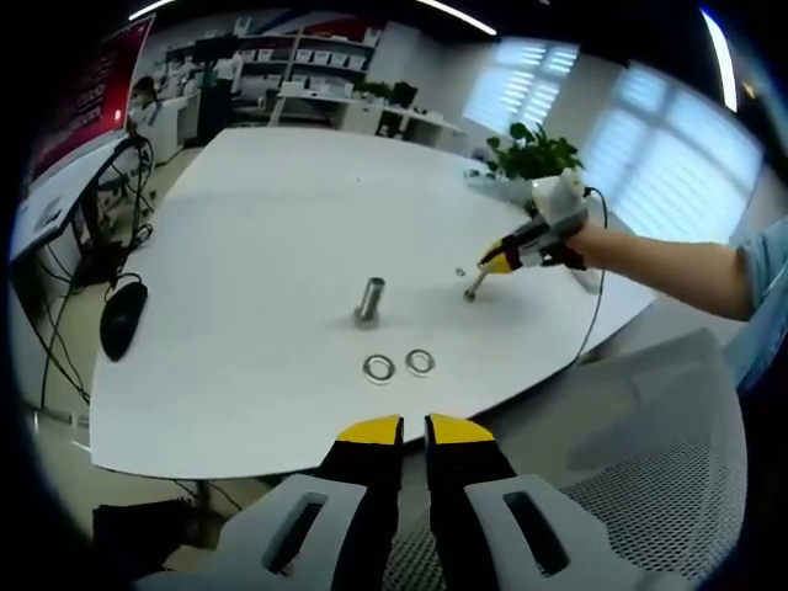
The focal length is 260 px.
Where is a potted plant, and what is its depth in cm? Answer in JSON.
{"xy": [534, 154], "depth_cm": 78.6}
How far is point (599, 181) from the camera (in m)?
2.087
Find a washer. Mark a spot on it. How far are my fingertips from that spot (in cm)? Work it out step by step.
Where the fingertips would meet: at (404, 400), depth: about 12.4 cm
Washer: at (378, 378), depth: about 27.6 cm
Ahead = object depth - fingertip depth = 27.6 - 12.4 = 15.2 cm
Right of the fingertips: about -3.1 cm
Down from the fingertips: about 3.5 cm
Straight-line distance = sqrt(ahead^2 + right^2 + down^2) = sqrt(15.2^2 + (-3.1)^2 + 3.5^2) = 15.9 cm
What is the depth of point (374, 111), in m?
2.436
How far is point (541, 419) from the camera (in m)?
0.295
